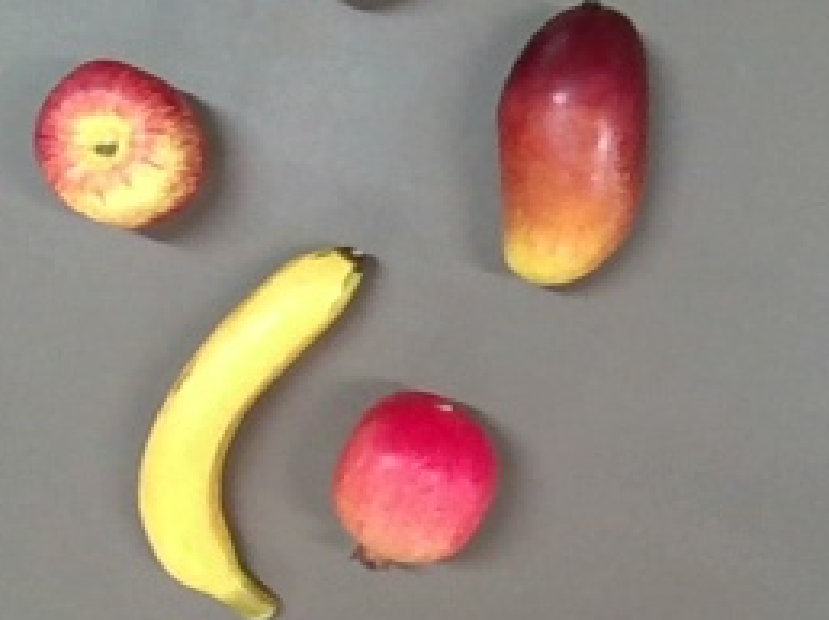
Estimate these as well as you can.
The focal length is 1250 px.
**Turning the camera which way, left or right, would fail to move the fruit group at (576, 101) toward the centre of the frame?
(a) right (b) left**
b

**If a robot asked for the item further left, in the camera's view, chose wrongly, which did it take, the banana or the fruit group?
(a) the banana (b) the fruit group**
b

